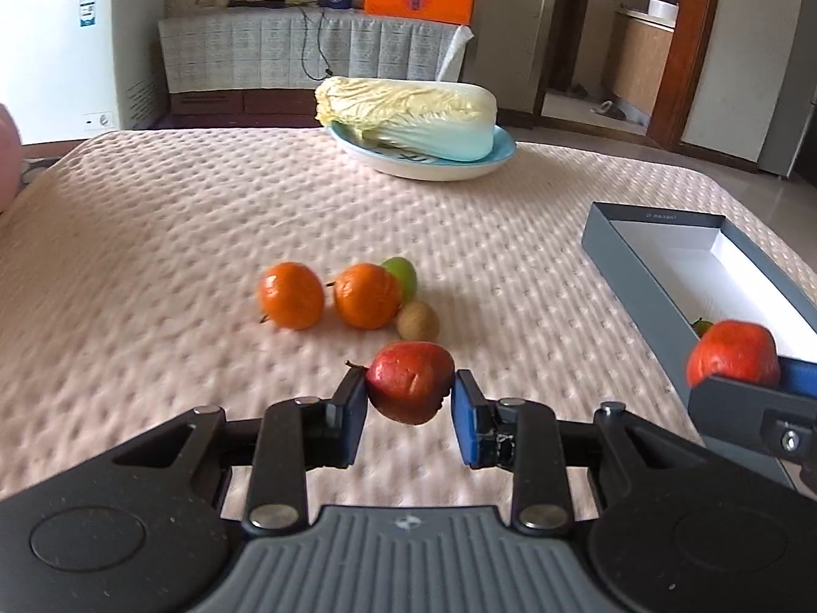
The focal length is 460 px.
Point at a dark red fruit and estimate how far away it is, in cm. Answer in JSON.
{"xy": [410, 389], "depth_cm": 13.9}
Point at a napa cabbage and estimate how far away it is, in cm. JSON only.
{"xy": [412, 117], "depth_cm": 44.3}
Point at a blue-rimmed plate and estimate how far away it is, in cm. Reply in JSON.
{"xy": [503, 148], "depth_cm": 47.8}
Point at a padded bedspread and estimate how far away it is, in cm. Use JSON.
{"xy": [167, 233], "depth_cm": 32.4}
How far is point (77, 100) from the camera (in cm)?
131.0
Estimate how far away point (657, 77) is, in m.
2.57
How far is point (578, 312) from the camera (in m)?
0.31
